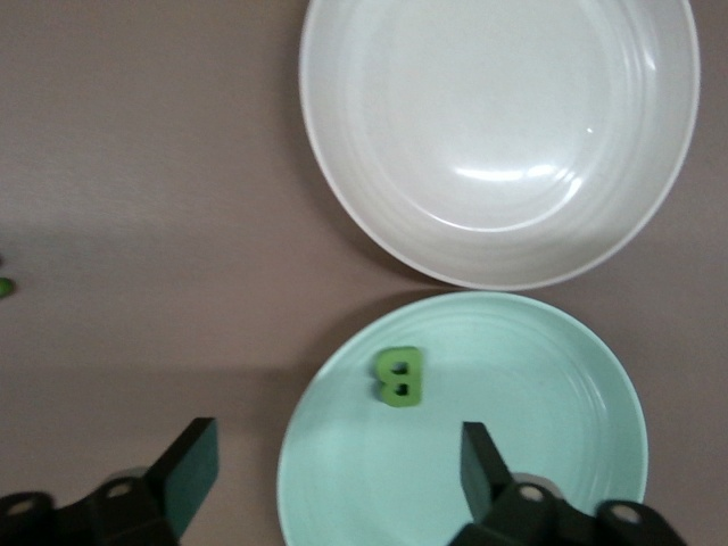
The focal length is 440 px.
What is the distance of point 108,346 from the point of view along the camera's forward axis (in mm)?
225

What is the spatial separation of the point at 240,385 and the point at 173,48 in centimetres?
17.3

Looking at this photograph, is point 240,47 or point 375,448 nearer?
point 240,47

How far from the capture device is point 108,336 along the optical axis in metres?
0.23

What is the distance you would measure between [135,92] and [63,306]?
113 millimetres

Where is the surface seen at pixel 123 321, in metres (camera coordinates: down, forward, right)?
(0.022, 0.225, -0.125)

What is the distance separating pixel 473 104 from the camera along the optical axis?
230mm

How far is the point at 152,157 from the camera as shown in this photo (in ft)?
0.72

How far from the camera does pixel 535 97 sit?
233 mm

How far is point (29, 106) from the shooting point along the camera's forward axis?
0.21 meters

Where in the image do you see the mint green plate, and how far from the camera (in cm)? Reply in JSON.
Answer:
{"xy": [546, 432], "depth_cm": 25.1}

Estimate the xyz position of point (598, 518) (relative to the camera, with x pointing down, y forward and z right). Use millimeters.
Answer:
(54, 99, 52)

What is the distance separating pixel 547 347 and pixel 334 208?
0.449 feet

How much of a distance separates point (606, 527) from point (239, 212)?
0.646 feet

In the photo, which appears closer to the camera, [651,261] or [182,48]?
[182,48]

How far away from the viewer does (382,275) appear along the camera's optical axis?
0.781 feet

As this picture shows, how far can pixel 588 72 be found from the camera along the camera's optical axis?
234mm
